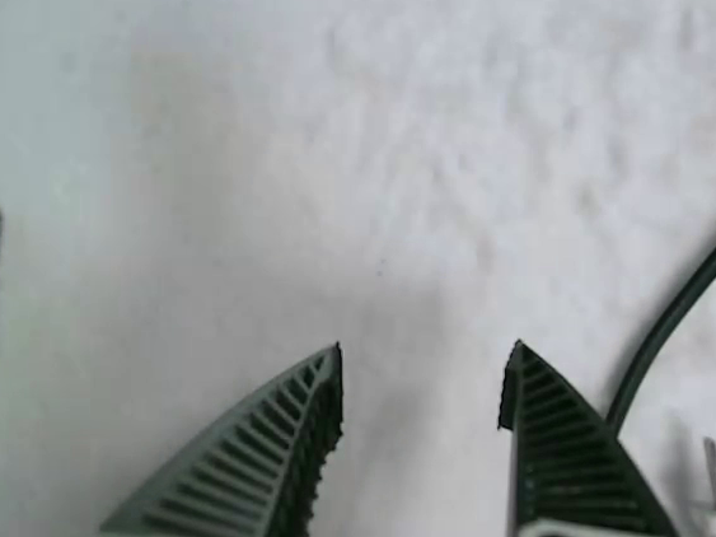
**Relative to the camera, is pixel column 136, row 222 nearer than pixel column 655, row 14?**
no

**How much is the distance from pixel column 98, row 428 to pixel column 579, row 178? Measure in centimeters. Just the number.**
15.1

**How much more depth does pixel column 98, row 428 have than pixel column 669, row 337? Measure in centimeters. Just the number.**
3.1

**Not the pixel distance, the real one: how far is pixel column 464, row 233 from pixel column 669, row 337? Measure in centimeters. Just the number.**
5.6

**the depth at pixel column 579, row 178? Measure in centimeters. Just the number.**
14.7

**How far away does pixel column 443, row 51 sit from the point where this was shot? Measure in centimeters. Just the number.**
15.9

